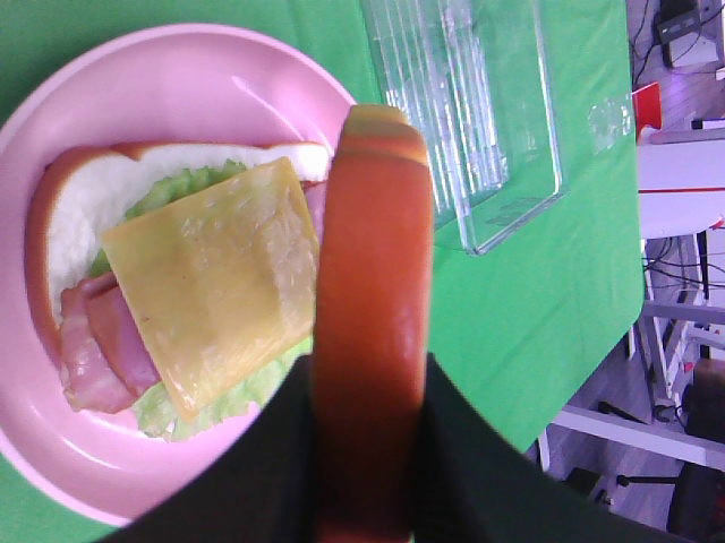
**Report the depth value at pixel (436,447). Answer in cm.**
8.7 cm

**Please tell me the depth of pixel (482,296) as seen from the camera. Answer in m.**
0.436 m

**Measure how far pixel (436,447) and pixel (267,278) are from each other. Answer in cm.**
16.4 cm

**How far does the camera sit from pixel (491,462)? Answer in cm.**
7.7 cm

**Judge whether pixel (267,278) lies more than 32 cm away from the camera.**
No

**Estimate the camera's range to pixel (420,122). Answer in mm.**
370 mm

